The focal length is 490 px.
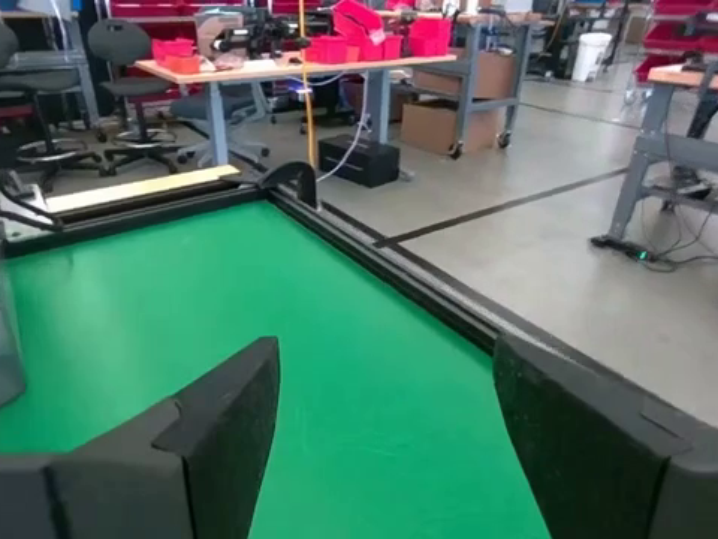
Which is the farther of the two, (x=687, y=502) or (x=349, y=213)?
(x=349, y=213)

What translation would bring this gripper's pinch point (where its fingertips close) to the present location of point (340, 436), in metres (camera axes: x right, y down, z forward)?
(-0.019, 0.097, 0.227)

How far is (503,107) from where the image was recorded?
389.4 cm

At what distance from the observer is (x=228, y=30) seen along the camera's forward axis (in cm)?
242.7

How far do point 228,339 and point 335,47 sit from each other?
8.184 ft

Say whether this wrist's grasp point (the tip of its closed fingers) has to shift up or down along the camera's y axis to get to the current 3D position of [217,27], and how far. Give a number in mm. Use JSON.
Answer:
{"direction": "up", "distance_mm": 1265}

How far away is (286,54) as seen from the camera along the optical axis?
264.1 centimetres

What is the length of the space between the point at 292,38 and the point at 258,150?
104.0 cm

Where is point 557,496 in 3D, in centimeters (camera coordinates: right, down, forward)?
(3.3, 3.8, 8.1)

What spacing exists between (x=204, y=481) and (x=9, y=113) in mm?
4177

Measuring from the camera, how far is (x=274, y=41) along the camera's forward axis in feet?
8.497

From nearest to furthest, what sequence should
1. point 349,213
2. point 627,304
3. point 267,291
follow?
point 267,291 < point 627,304 < point 349,213

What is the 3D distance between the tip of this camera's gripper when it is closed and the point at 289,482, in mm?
231

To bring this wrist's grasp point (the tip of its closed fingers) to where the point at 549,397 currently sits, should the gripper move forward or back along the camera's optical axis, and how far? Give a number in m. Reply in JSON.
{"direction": "back", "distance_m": 0.027}

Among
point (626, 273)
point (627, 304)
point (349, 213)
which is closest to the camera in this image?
point (627, 304)

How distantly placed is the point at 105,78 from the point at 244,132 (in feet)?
3.624

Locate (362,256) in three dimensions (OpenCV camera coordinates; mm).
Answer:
(4, -14, 553)

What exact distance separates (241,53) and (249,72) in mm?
268

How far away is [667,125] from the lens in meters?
2.364

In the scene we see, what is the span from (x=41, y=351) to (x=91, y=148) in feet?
11.453

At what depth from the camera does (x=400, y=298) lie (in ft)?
1.629

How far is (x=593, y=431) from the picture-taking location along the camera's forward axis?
0.233 feet

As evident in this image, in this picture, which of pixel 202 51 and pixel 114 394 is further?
pixel 202 51

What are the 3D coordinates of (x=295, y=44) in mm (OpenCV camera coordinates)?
(-353, -1242, 2649)

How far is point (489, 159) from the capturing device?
378.8 cm

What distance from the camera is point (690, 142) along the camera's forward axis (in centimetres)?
226.4

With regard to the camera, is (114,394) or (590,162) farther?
(590,162)
